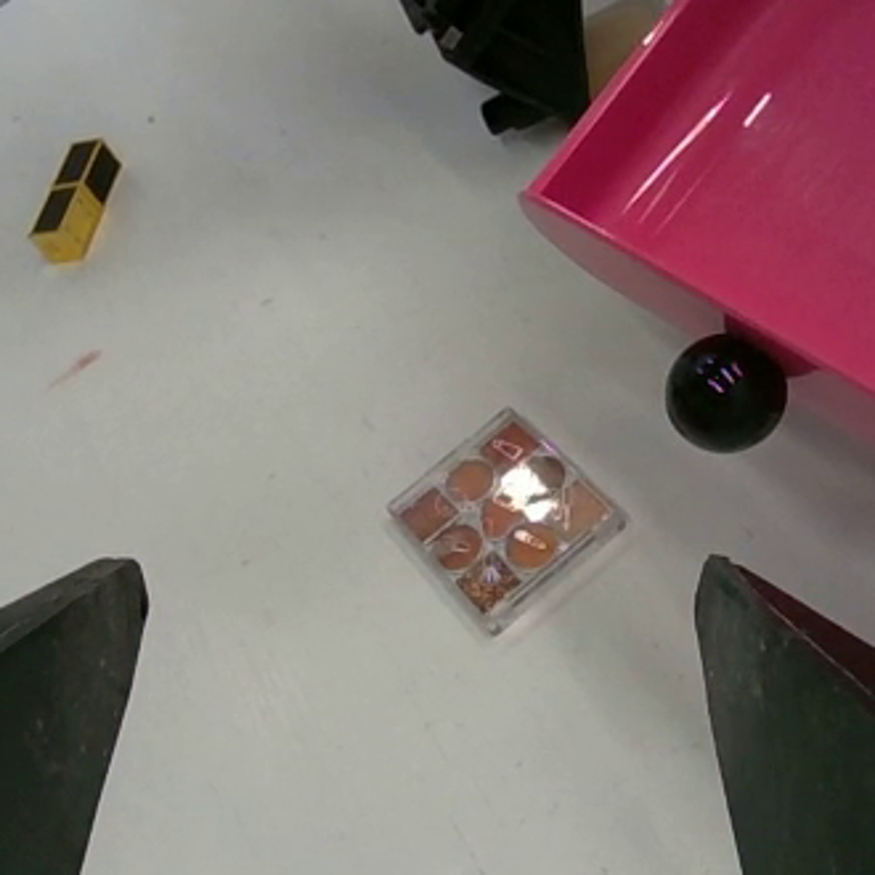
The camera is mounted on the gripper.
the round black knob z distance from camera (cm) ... 26
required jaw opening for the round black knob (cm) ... 3
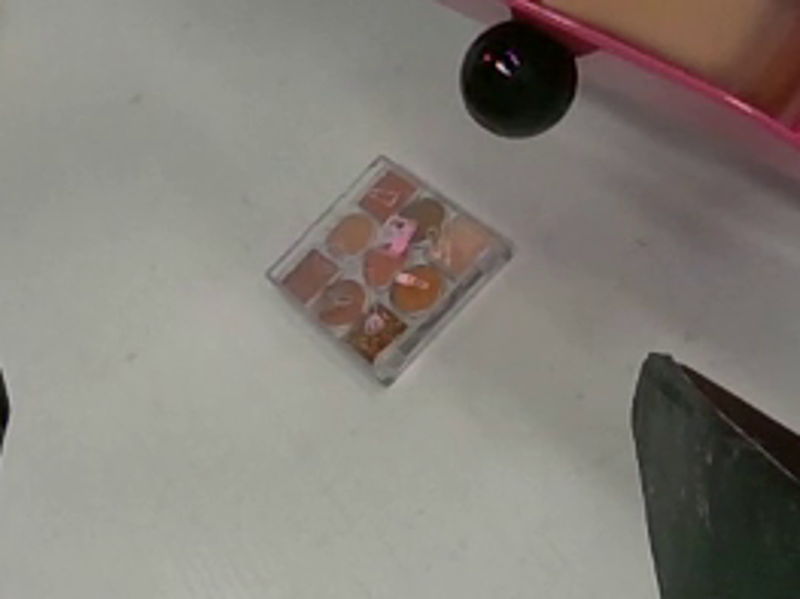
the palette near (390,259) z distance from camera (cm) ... 43
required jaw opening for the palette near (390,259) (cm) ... 7
